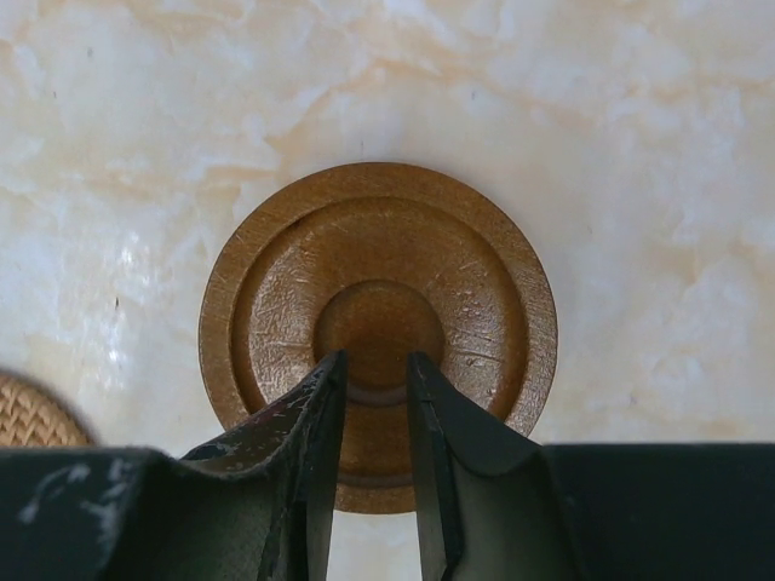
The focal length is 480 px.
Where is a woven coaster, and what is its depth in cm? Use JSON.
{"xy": [33, 420], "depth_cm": 15.3}
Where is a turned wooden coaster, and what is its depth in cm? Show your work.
Pixel: (378, 260)
Edge pixels: (237, 228), (526, 434)
Apparent size = √((526 − 237)² + (434 − 228)²) = 355 px
Actual size ≈ 11.0 cm
Depth = focal length × actual size ÷ apparent size = 480 × 11.0 ÷ 355 = 14.9 cm
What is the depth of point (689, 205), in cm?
14.8
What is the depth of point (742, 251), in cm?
15.0
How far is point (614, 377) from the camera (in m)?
0.15
